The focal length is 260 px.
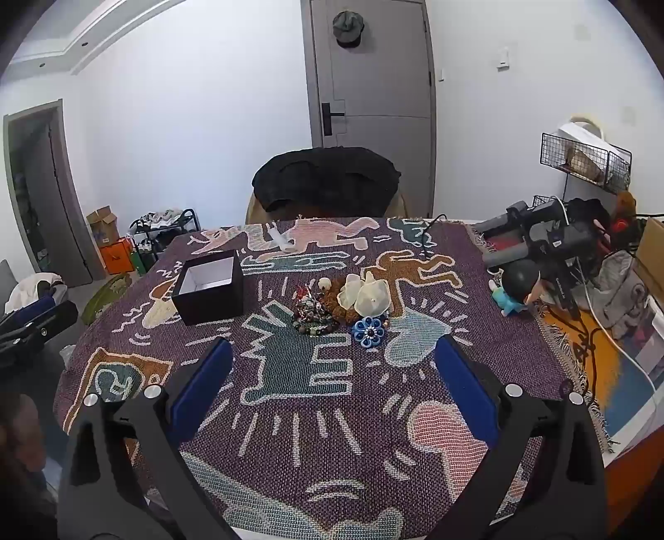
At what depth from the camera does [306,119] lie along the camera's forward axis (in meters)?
1.556

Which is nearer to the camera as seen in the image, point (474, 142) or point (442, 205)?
point (474, 142)

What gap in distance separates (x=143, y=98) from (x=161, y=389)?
2399 millimetres

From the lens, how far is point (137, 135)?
147.5 centimetres

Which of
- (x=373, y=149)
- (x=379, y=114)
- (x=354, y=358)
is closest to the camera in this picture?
(x=354, y=358)

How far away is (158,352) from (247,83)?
1.806 meters

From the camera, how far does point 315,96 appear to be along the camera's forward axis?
145.7cm

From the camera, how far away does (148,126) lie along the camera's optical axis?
1454 millimetres

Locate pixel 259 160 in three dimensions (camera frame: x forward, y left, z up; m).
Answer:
(1.702, 0.533, 0.772)

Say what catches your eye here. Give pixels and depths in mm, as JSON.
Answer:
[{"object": "black jacket", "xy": [328, 178], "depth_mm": 788}]

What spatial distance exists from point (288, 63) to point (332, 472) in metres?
1.965

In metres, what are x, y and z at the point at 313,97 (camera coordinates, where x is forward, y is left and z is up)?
(1.463, 0.126, 1.141)

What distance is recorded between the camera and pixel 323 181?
78.9 centimetres

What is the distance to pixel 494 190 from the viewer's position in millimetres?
1000

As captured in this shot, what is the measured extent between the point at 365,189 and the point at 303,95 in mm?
1196

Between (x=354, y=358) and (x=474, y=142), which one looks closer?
(x=354, y=358)

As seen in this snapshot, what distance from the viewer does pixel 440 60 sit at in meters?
1.172

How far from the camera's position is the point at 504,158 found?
2.847 feet
